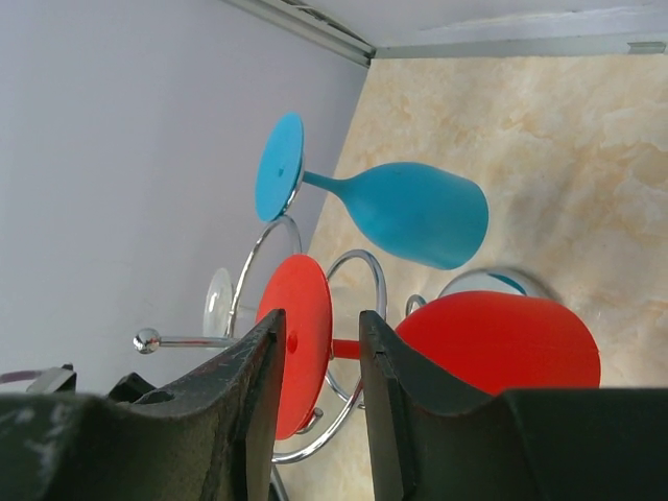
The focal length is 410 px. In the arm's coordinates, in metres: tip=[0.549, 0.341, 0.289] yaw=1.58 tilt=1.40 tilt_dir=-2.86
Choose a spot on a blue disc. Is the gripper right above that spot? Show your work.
Blue disc: at (279, 169)
Where the gripper would land: (638, 358)
Offset right in the picture ≈ -0.097 m
Offset up in the picture ≈ 0.120 m
Picture right, in the arm's axes = (cos(yaw), sin(yaw)) = (cos(1.58), sin(1.58)) = (-0.009, 1.000)
Picture up, in the arm's axes = (-sin(yaw), cos(yaw)) = (-1.000, -0.009)
Move = offset right × picture right + offset up × picture up = -0.097 × (-0.009, 1.000) + 0.120 × (-1.000, -0.009) = (-0.119, -0.098) m
Goal = tip + move = (0.549, 0.341) + (-0.119, -0.098) = (0.430, 0.243) m
Length of the move = √((-0.119)² + (-0.098)²) = 0.154 m
Lined up (within 0.02 m)? 0.154 ≥ 0.02, so no
